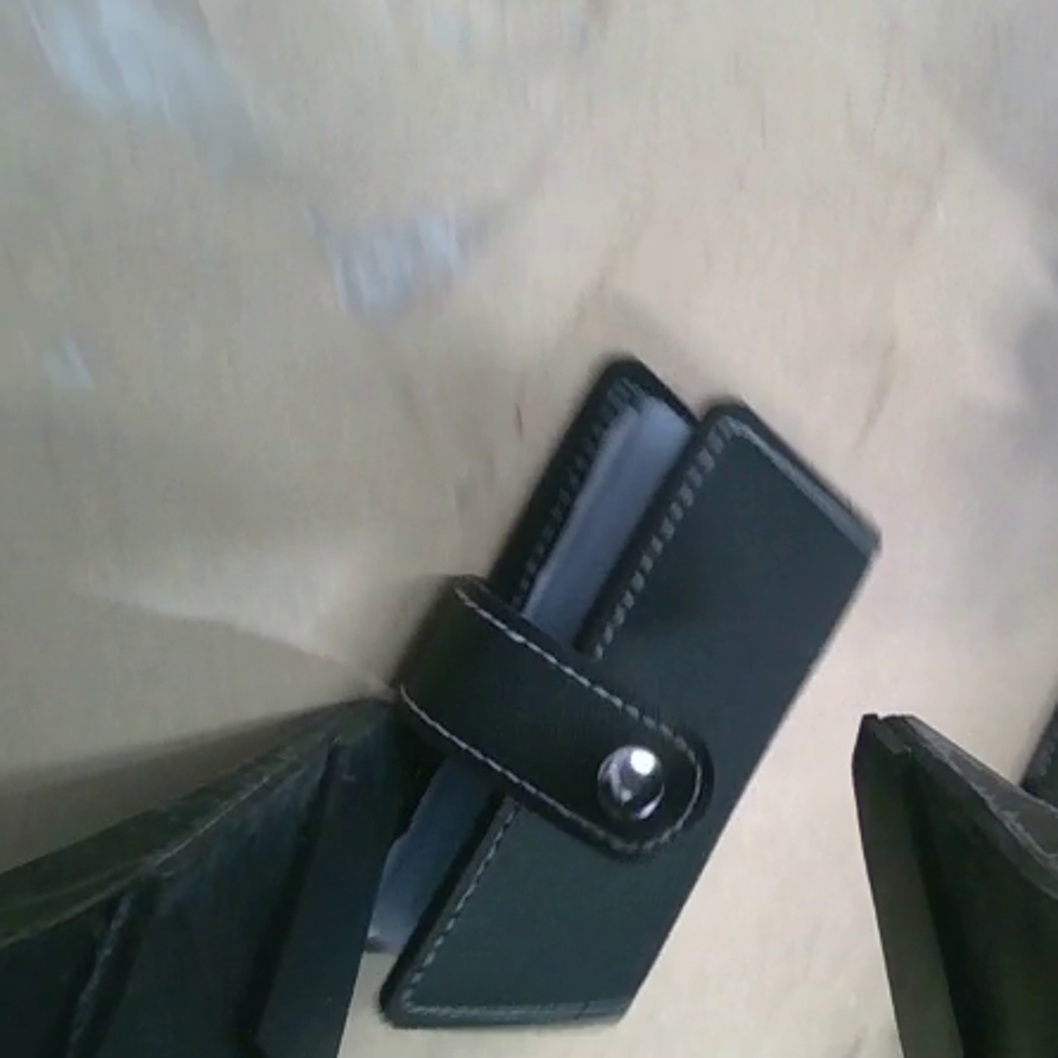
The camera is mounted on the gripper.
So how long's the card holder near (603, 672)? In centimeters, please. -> 11.3 cm
